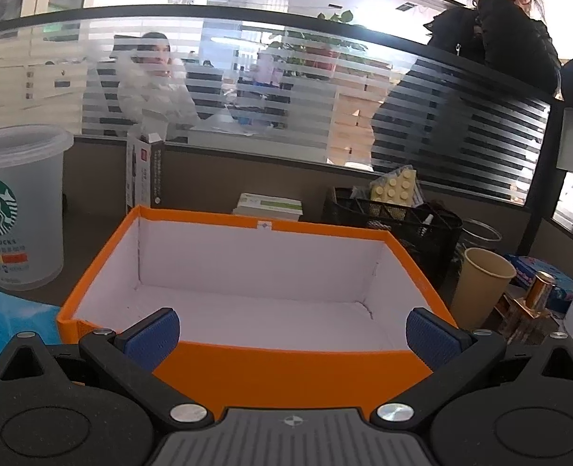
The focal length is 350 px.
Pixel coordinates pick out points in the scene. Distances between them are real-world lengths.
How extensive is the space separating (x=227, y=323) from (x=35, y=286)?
247 mm

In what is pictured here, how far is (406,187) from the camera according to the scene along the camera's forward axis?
530mm

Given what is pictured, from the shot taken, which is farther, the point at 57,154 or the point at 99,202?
the point at 99,202

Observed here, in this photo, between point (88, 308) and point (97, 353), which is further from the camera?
point (88, 308)

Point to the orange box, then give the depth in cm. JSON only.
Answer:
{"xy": [275, 366], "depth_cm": 21.2}

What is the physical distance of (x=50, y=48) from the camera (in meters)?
0.441

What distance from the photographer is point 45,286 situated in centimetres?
35.9

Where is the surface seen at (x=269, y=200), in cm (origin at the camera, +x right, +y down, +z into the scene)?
(-2.6, -4.9, 53.5)

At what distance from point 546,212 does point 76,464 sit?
2.395ft

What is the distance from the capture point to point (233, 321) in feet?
1.229

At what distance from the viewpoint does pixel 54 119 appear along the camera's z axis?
496 mm

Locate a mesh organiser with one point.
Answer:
(394, 230)

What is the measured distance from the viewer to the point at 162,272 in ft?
1.320

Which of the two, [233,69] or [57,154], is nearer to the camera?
[57,154]

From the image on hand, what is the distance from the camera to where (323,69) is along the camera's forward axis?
476 mm

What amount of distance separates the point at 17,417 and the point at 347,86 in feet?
1.735

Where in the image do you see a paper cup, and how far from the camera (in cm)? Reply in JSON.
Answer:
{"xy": [482, 286], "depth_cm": 38.4}

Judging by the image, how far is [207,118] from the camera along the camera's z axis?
0.507 metres

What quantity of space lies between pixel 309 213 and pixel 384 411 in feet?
1.658

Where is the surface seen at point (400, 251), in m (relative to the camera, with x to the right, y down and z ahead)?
(0.123, 0.020, 0.367)
